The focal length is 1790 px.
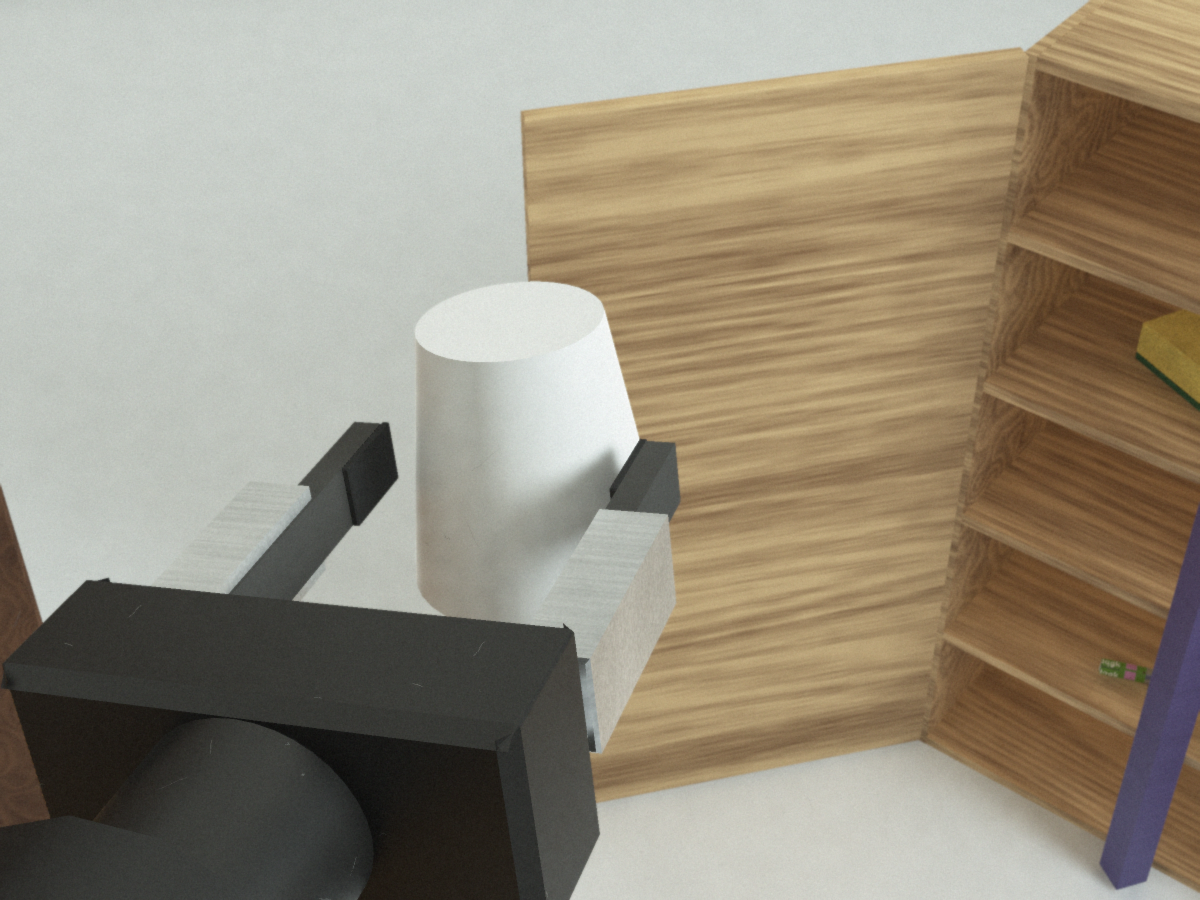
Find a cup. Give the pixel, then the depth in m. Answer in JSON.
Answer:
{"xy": [512, 443], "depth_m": 0.496}

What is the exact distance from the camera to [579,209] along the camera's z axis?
1.270 m

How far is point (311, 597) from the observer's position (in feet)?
6.304

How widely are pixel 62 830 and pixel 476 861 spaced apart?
91 millimetres

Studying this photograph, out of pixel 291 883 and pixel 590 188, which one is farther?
pixel 590 188

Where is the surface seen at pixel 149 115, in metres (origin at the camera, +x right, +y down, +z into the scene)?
(-0.685, -0.508, 2.714)

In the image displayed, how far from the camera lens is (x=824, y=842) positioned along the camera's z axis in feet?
5.471

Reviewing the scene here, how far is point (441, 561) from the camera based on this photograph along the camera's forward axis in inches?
20.50

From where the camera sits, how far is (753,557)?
1.538m

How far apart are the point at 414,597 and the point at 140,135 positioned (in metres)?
1.093

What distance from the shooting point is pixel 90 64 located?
2.840m

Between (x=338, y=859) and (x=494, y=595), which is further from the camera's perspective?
(x=494, y=595)

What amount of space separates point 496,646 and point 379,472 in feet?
0.494

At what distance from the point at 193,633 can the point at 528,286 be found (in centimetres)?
17.2

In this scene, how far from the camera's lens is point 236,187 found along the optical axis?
2.555 meters

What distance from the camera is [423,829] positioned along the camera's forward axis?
379 mm

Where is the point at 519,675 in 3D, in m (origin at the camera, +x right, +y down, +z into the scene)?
(-0.017, 0.047, 0.376)
